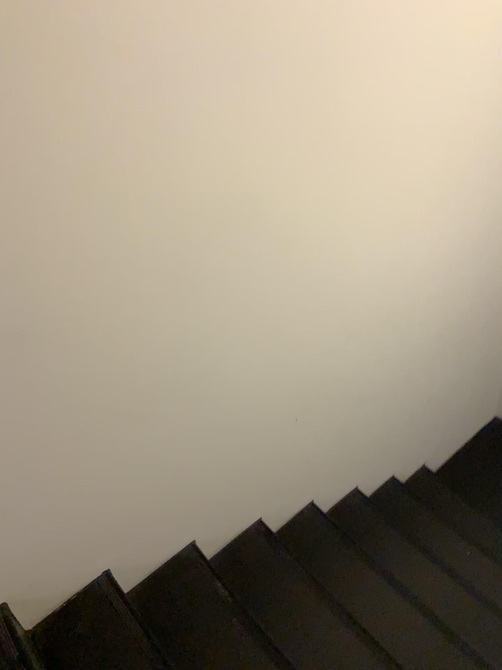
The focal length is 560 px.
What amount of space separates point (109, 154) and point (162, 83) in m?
0.17

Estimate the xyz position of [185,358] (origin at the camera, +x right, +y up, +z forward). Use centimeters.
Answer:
(-18, -7, 149)

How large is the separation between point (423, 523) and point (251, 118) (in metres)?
2.00

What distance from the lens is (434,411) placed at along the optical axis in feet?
9.14

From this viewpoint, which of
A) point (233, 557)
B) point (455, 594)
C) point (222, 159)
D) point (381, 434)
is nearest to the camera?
point (222, 159)

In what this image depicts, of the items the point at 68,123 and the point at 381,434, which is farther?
the point at 381,434

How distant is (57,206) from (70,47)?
0.28 meters

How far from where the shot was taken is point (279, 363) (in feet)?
5.83

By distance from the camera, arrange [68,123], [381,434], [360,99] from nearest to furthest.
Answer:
[68,123], [360,99], [381,434]

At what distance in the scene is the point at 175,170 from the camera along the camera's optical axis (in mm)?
1209

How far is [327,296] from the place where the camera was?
5.83 feet

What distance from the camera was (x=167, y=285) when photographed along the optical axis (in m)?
1.34

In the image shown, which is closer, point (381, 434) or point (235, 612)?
point (235, 612)

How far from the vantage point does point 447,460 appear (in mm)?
3199

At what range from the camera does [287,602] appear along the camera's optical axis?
1.86 m

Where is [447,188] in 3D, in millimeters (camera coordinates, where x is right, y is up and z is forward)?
(686, 509, 1962)

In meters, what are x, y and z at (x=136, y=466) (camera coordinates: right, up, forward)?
(-0.32, -0.37, 1.55)

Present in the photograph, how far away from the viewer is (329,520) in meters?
2.36

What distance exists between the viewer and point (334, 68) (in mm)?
1374

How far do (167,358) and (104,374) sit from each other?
0.58 feet

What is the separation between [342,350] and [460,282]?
72 centimetres

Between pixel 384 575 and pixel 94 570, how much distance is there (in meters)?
1.05

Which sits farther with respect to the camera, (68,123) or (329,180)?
(329,180)
